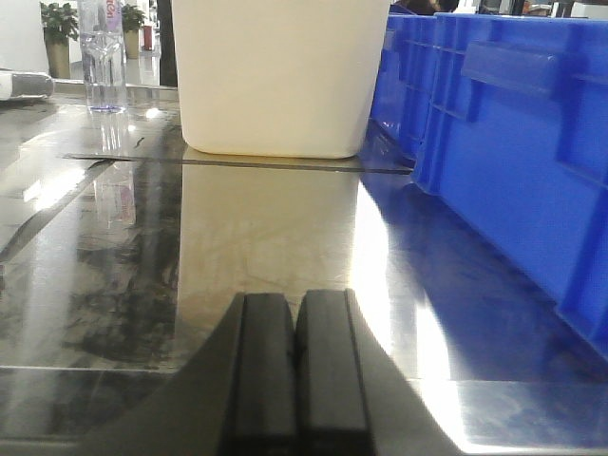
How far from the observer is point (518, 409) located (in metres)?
0.211

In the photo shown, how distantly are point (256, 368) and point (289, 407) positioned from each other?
11 mm

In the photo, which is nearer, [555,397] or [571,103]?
[555,397]

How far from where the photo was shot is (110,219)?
37.3cm

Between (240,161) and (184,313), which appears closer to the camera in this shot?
(184,313)

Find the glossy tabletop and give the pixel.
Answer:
(267, 238)

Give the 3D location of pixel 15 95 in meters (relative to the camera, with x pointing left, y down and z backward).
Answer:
(0.411, -0.165, -0.689)

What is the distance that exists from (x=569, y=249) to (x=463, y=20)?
208 millimetres

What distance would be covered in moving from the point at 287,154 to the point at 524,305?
12.88 inches

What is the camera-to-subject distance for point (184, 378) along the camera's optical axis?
7.8cm

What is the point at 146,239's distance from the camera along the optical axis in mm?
346

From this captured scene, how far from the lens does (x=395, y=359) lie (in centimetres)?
23.9

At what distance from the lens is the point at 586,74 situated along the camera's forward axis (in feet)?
0.843

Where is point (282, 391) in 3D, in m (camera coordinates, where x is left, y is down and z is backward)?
(0.002, 0.030, -0.077)

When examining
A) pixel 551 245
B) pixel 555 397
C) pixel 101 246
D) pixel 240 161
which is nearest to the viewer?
pixel 555 397

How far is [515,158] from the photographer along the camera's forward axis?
327 mm

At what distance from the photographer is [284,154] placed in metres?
0.556
